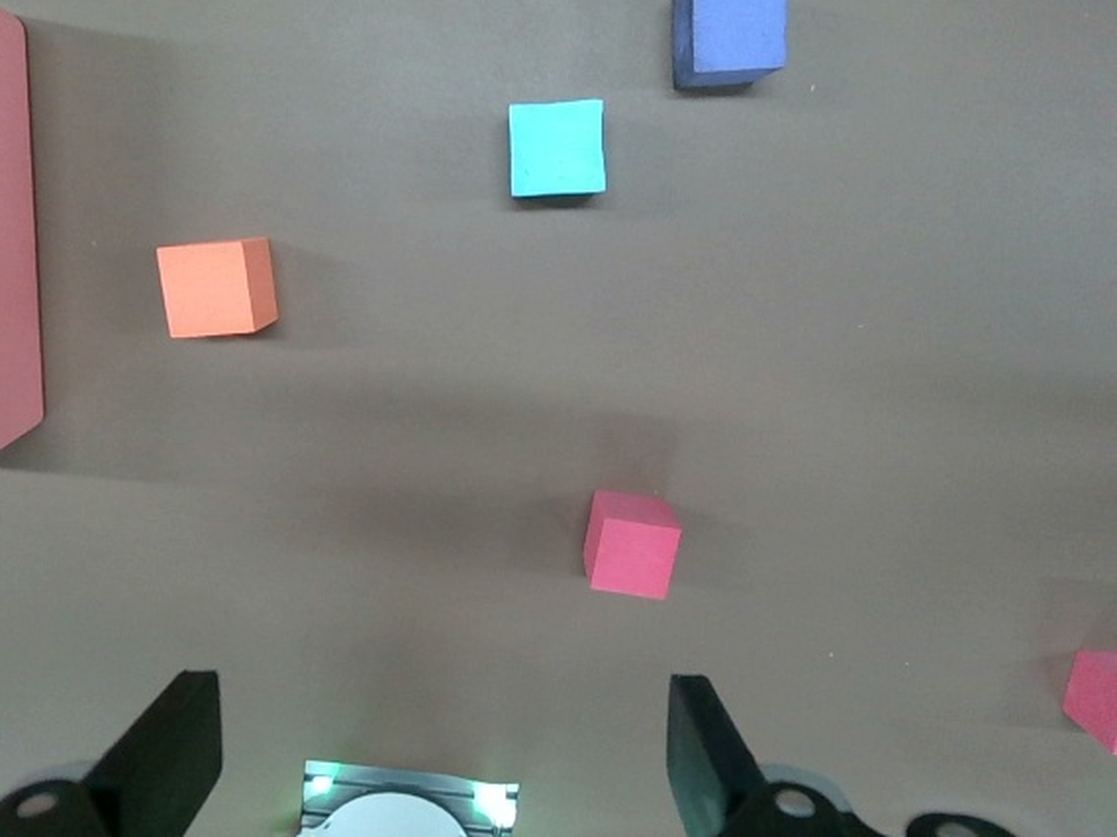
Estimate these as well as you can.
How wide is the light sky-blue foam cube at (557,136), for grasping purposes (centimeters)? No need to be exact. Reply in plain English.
The estimated width of the light sky-blue foam cube at (557,136) is 6 cm.
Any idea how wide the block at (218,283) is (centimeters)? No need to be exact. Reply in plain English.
Measured across, the block at (218,283) comes to 8 cm.
